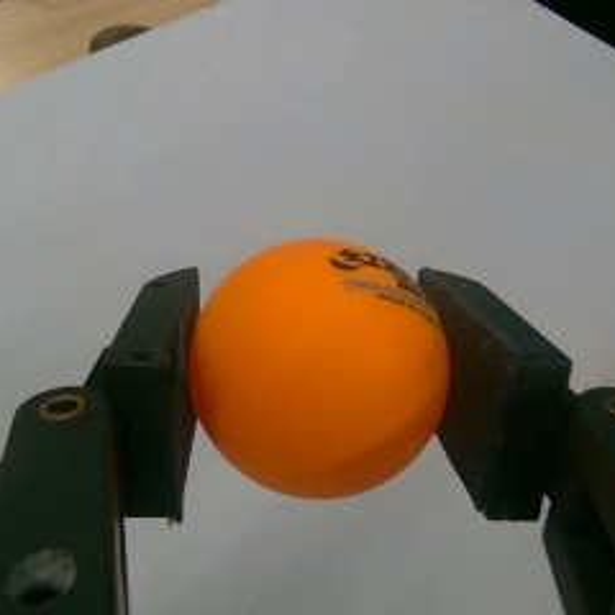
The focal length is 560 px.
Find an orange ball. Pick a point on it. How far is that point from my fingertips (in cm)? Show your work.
Where the fingertips would meet: at (300, 317), depth ≈ 11.2 cm
Orange ball: at (316, 365), depth ≈ 8.0 cm
Forward = object depth − fingertip depth = 8.0 − 11.2 = -3.2 cm
Right of the fingertips ≈ -0.1 cm
Down from the fingertips ≈ 0.6 cm
Straight-line distance = √(forward² + right² + down²) = √((-3.2)² + (-0.1)² + 0.6²) = 3.3 cm
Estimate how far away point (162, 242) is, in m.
0.245
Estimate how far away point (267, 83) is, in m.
0.308
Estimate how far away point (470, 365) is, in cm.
8.6
